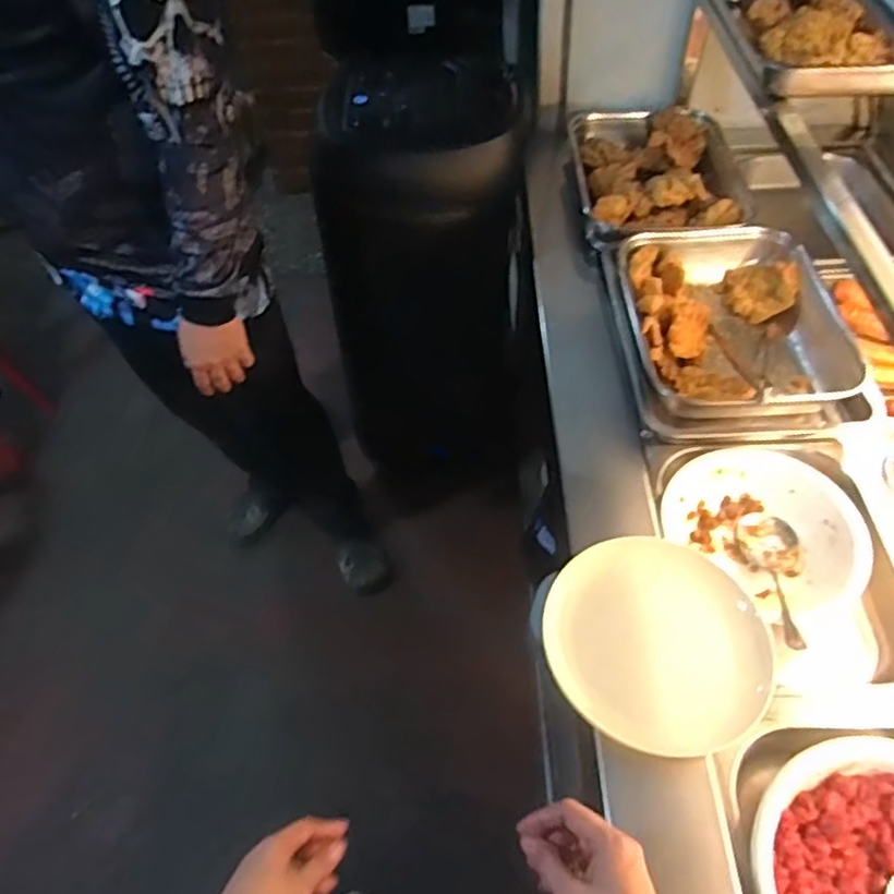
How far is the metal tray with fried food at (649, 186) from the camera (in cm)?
116.2
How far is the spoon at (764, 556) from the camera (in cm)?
76.7
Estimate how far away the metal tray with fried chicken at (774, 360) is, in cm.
96.3
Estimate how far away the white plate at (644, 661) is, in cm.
69.3
